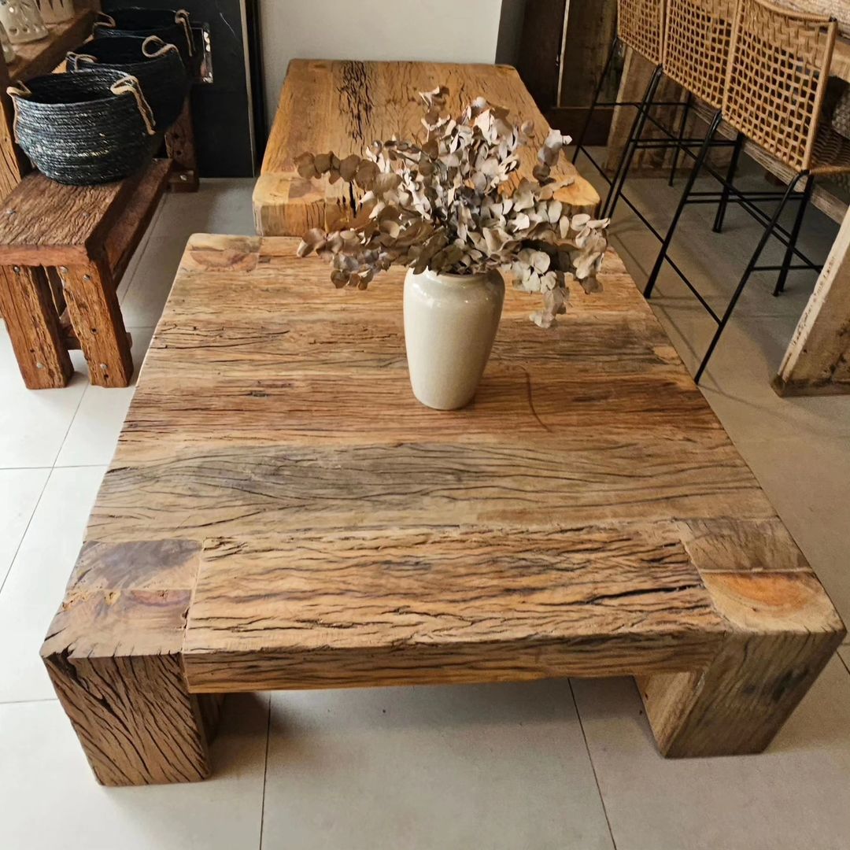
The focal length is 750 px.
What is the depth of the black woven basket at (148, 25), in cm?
254.5
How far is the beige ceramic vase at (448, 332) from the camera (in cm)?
116.6
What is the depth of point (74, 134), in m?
1.911
